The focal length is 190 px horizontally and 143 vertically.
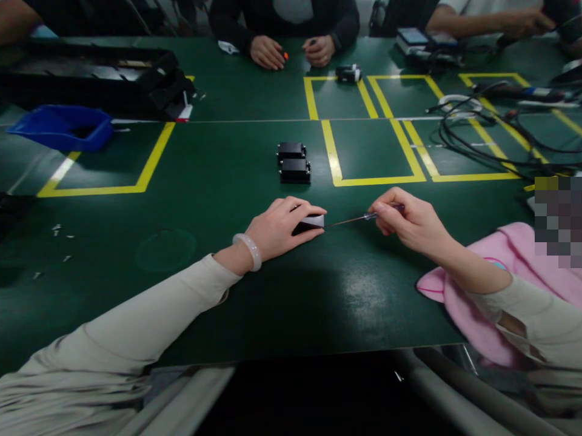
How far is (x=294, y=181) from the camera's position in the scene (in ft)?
1.22

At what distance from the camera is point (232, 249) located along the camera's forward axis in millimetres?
268

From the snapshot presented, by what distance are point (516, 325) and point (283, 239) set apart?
0.29m

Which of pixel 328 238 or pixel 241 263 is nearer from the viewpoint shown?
pixel 241 263

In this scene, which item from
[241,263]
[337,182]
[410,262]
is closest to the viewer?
[241,263]

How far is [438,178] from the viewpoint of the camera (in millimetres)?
354

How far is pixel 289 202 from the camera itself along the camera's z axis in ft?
0.92

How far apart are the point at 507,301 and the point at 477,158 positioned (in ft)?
1.33

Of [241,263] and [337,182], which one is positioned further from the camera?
[337,182]

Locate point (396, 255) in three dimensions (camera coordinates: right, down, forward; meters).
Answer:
(0.173, 0.081, 0.293)

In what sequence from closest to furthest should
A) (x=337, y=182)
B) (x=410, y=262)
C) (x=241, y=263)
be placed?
(x=241, y=263)
(x=410, y=262)
(x=337, y=182)

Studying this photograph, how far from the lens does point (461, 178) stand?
34.7 centimetres

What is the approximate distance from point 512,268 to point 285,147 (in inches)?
18.34

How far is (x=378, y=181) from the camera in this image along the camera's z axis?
364 mm

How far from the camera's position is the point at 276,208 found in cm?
27.7

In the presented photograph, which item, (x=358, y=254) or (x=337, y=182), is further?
(x=337, y=182)

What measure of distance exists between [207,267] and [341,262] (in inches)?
7.42

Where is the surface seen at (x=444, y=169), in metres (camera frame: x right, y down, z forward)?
(0.323, -0.137, 0.367)

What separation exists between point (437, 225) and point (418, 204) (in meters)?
0.04

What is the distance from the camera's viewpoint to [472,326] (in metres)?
0.21

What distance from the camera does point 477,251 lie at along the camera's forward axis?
0.844 ft

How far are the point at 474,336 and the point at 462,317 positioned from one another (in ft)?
0.09

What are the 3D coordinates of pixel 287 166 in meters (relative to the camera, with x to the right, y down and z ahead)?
(-0.004, -0.127, 0.363)
